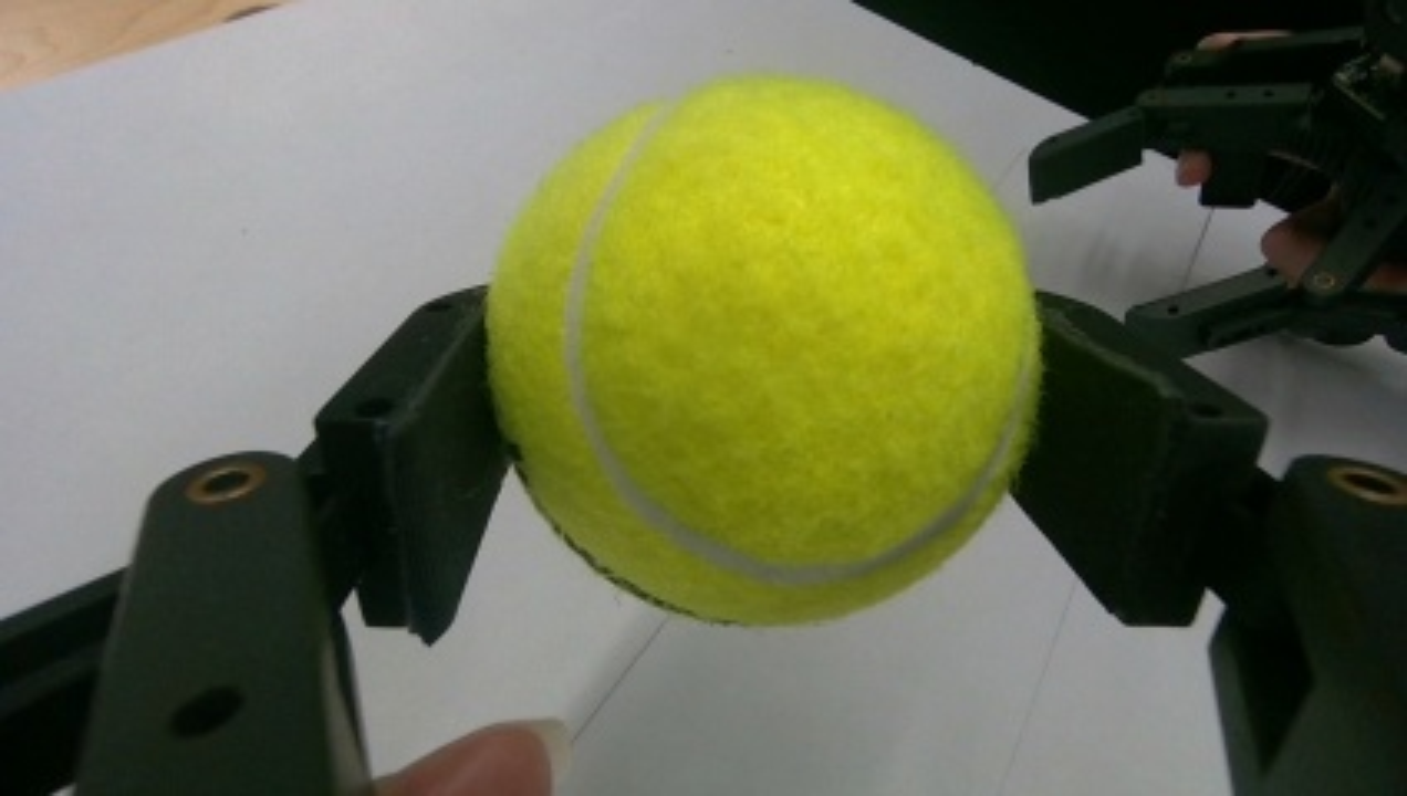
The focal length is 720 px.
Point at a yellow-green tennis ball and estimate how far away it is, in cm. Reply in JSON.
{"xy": [764, 333], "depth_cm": 7.4}
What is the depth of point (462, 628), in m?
0.178
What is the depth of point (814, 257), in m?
0.073
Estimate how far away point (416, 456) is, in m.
0.077
